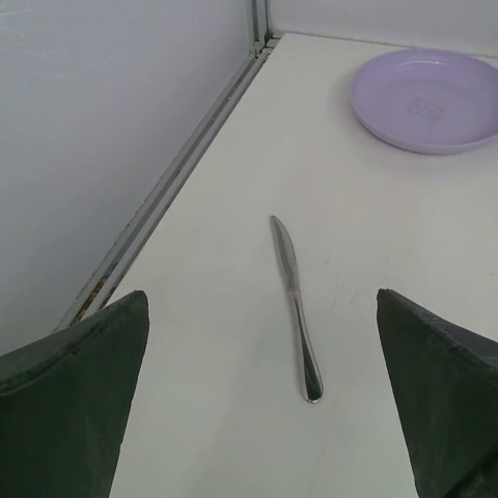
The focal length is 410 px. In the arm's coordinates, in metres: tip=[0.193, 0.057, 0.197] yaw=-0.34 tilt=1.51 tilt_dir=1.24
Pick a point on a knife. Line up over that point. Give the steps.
Knife: pixel (295, 299)
Going straight down, the gripper lands at: (283, 422)
Error right in the image: about 0.013 m
Error up in the image: about 0.104 m
Image right, in the arm's axes = (cos(yaw), sin(yaw)) = (cos(-0.34), sin(-0.34)) = (0.943, -0.333)
Image up, in the arm's axes = (-sin(yaw), cos(yaw)) = (0.333, 0.943)
Move = error right * image right + error up * image up = 0.013 * (0.943, -0.333) + 0.104 * (0.333, 0.943) = (0.047, 0.094) m
New position = tip + move = (0.193, 0.057) + (0.047, 0.094) = (0.240, 0.151) m
Distance to move = sqrt(0.047^2 + 0.094^2) = 0.105 m
Lined up to begin with (within 0.02 m)? 0.105 >= 0.02, so no
